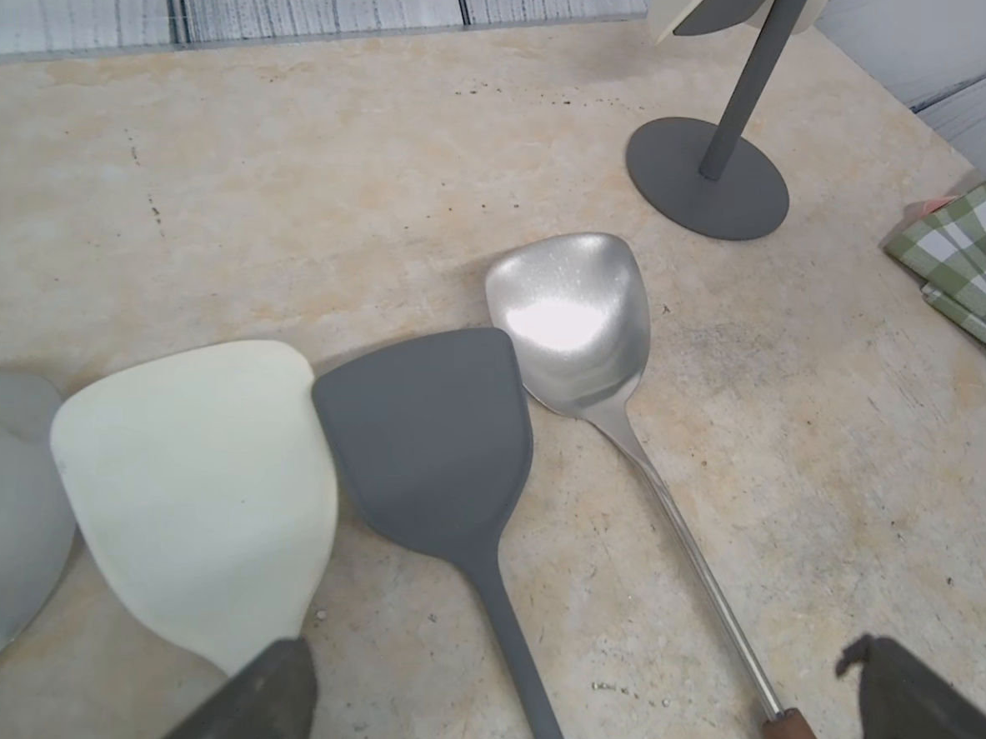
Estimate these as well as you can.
How far apart sideways are the gripper tips and the spatula @ column 189, row 445, and in what direction? [meters] Roughly is fine. Reply in plain English.
Roughly 0.14 m to the left.

What's the approach distance from the fingertips to the metal spoon @ column 567, row 296? [meters] Roughly is fine. Reply in plain English.
0.22 m forward.

What's the camera depth reading for the spatula @ column 189, row 445? [meters] Roughly is fine. Reply in plain English.
Looks like 0.21 m.

